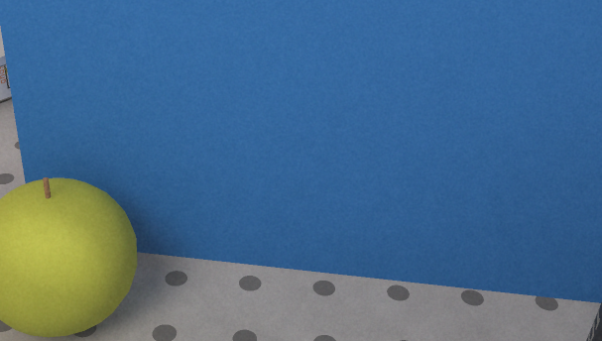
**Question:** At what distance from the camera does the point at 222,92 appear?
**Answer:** about 36.4 cm

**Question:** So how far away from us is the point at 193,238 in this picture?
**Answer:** about 41.6 cm

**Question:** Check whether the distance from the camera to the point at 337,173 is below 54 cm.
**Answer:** yes

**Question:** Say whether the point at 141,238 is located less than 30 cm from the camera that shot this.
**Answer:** no

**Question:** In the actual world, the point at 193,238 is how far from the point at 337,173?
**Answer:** about 9.0 cm

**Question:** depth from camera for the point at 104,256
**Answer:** about 34.2 cm

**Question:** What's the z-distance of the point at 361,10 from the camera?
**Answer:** about 33.5 cm

